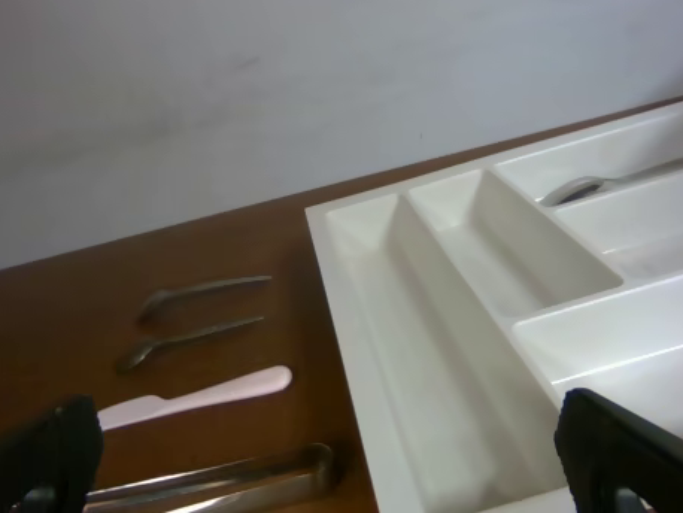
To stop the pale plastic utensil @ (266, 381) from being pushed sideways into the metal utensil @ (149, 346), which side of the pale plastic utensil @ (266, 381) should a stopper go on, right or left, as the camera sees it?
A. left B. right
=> A.
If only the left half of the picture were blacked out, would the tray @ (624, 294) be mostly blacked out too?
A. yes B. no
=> B.
